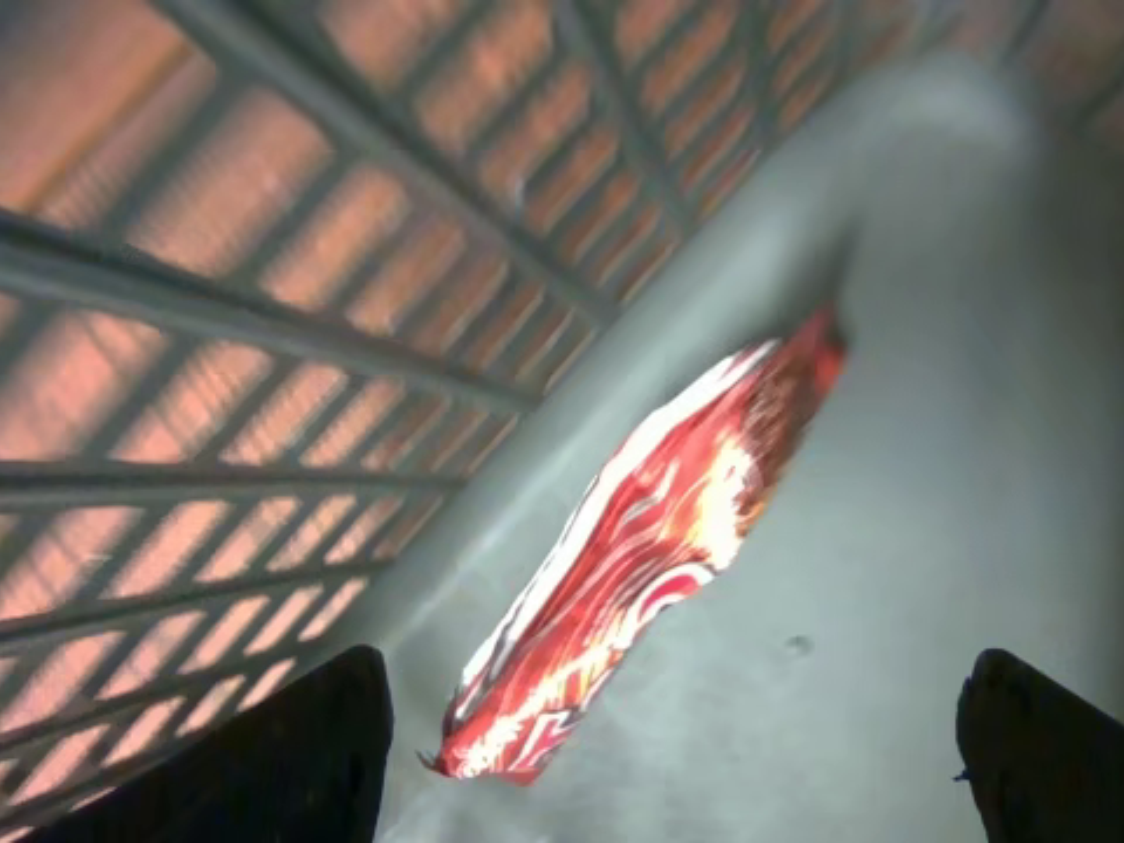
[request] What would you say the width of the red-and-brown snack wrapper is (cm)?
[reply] 4.7
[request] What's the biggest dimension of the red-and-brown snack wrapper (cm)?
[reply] 17.8
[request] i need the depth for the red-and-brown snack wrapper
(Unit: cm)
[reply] 24.8
